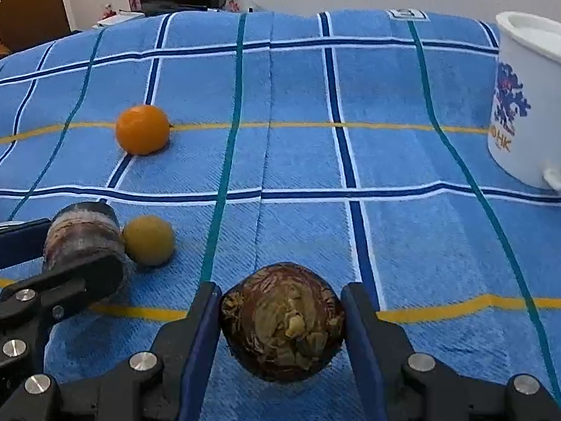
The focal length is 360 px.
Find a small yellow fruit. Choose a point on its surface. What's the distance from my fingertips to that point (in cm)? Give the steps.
Where the fingertips would meet: at (281, 298), depth: about 12.9 cm
Small yellow fruit: at (148, 238), depth: about 16.7 cm
Forward = object depth - fingertip depth = 16.7 - 12.9 = 3.8 cm
Right of the fingertips: about -6.4 cm
Down from the fingertips: about -1.7 cm
Straight-line distance = sqrt(forward^2 + right^2 + down^2) = sqrt(3.8^2 + (-6.4)^2 + (-1.7)^2) = 7.6 cm
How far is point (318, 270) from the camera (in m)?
0.167
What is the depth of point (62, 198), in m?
0.218
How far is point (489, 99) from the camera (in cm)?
25.9
